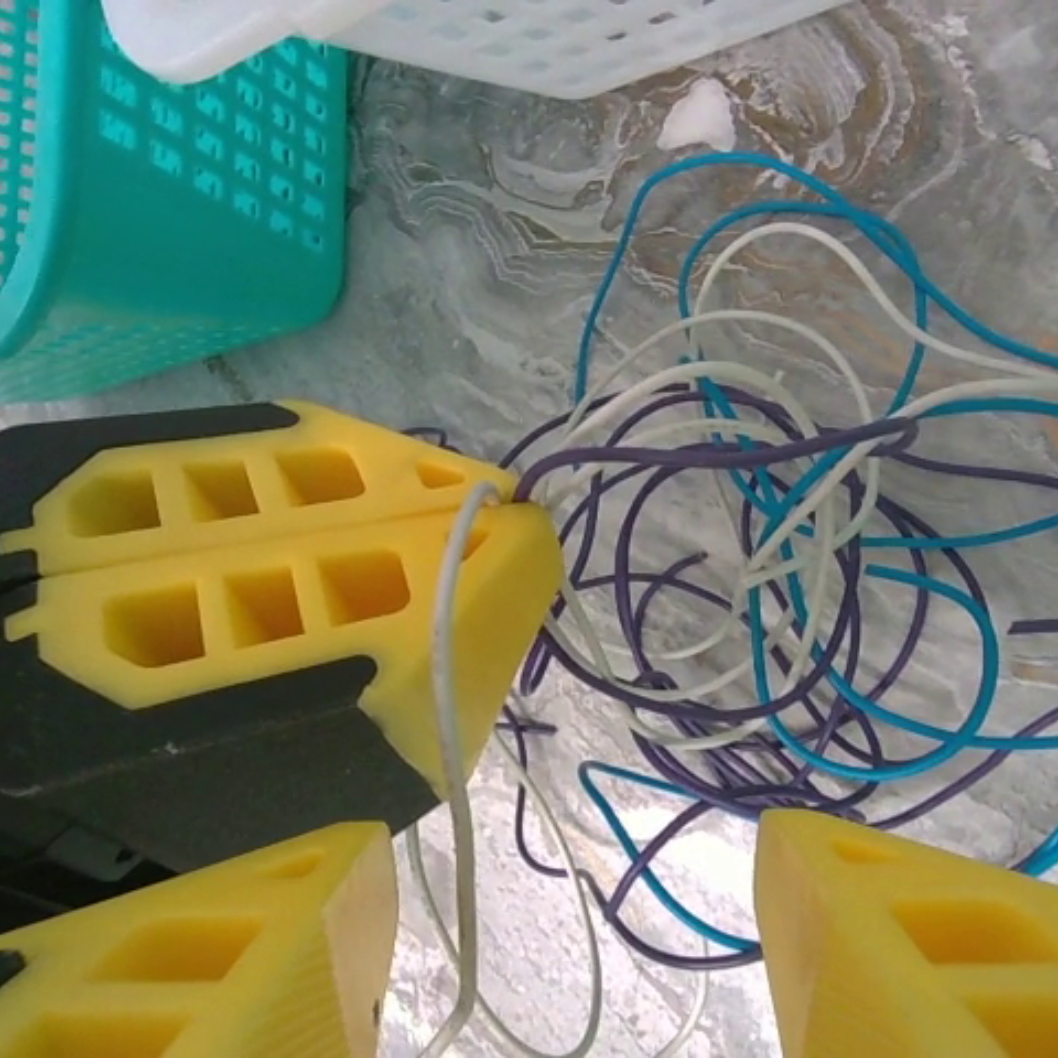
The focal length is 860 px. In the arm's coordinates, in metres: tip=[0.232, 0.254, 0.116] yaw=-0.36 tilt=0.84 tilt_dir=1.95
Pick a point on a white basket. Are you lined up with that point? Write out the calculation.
White basket: at (569, 49)
Spot straight below the gripper: (859, 759)
Error right in the image ~ -0.039 m
Error up in the image ~ 0.150 m
Image right, in the arm's axes = (cos(yaw), sin(yaw)) = (cos(-0.36), sin(-0.36)) = (0.936, -0.352)
Image up, in the arm's axes = (-sin(yaw), cos(yaw)) = (0.352, 0.936)
Move = error right * image right + error up * image up = -0.039 * (0.936, -0.352) + 0.150 * (0.352, 0.936) = (0.016, 0.154) m
Target = tip + move = (0.232, 0.254) + (0.016, 0.154) = (0.248, 0.408) m
Length of the move = sqrt(0.016**2 + 0.154**2) = 0.155 m
Lined up (within 0.02 m)? 0.155 >= 0.02, so no
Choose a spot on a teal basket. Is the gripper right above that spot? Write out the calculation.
Teal basket: at (80, 225)
Spot straight below the gripper: (859, 759)
Error right in the image ~ -0.122 m
Error up in the image ~ 0.112 m
Image right, in the arm's axes = (cos(yaw), sin(yaw)) = (cos(-0.36), sin(-0.36)) = (0.936, -0.352)
Image up, in the arm's axes = (-sin(yaw), cos(yaw)) = (0.352, 0.936)
Move = error right * image right + error up * image up = -0.122 * (0.936, -0.352) + 0.112 * (0.352, 0.936) = (-0.075, 0.148) m
Target = tip + move = (0.232, 0.254) + (-0.075, 0.148) = (0.157, 0.402) m
Length of the move = sqrt((-0.075)**2 + 0.148**2) = 0.166 m
Lined up (within 0.02 m)? 0.166 >= 0.02, so no
